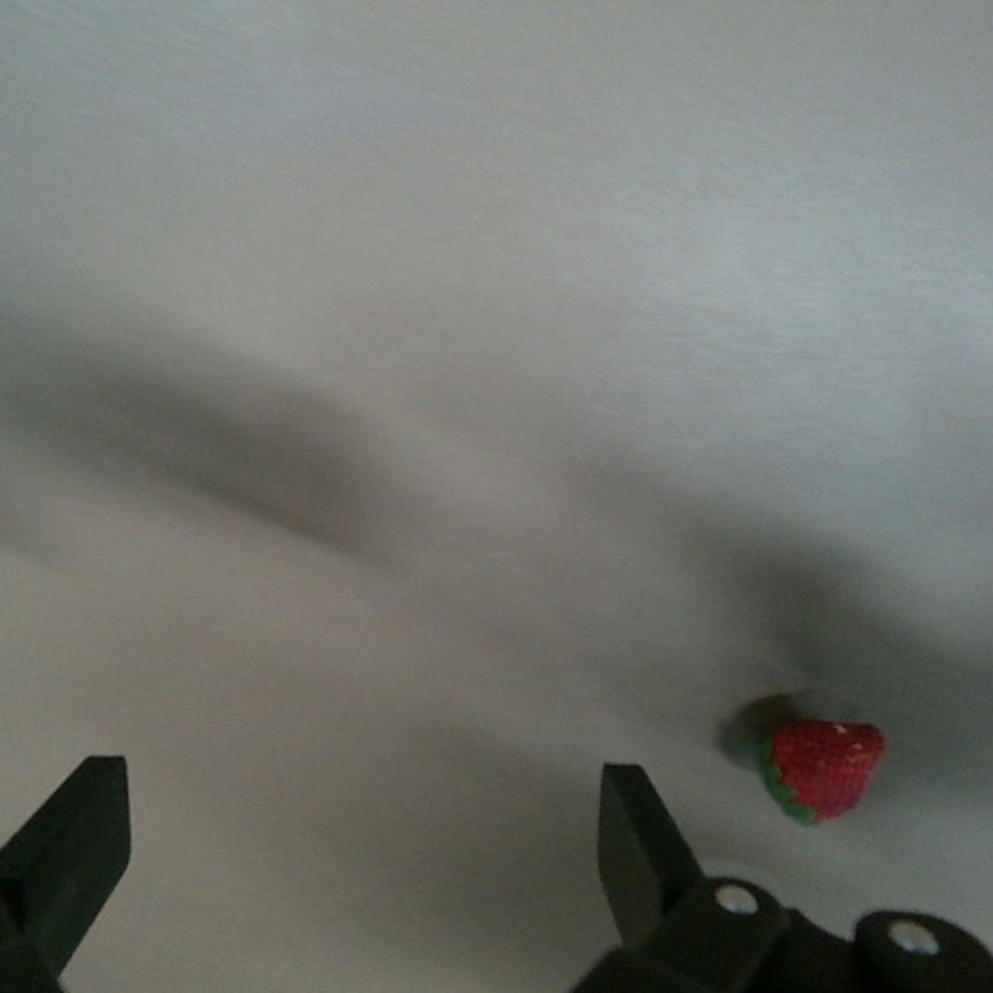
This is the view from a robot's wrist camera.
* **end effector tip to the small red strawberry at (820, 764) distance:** 0.154 m
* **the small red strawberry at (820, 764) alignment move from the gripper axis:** 0.132 m to the right, then 0.023 m down
